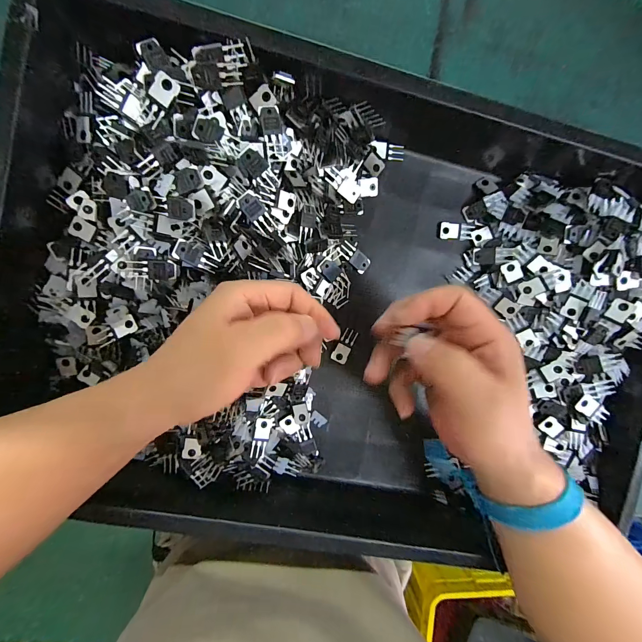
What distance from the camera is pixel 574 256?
0.927 ft

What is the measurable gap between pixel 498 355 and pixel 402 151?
0.214 metres

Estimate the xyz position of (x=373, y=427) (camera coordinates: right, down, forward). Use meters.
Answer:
(0.054, 0.110, 0.330)

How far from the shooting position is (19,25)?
204 mm

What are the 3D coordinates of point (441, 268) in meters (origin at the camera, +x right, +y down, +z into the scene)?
(0.120, -0.052, 0.317)

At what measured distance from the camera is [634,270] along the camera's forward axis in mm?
265

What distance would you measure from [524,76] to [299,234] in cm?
28.0

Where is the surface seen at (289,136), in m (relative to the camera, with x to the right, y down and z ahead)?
(-0.025, -0.147, 0.254)

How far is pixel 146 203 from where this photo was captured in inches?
9.12

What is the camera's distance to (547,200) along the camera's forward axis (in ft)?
0.956

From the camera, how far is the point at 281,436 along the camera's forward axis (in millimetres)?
303

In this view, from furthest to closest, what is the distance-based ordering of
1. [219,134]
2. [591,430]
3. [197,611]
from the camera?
[591,430], [197,611], [219,134]

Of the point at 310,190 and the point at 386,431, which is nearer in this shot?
the point at 310,190

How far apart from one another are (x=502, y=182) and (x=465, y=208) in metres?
0.042

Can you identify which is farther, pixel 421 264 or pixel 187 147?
pixel 421 264

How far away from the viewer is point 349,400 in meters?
0.326

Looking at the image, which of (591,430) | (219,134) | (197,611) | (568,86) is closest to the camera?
(219,134)

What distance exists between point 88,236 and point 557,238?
397mm

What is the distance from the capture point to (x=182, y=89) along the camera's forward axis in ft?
0.725

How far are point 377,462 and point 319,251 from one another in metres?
0.222

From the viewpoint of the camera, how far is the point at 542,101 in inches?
12.64

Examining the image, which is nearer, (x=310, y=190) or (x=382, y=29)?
(x=310, y=190)

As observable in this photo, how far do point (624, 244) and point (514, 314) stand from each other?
95 mm
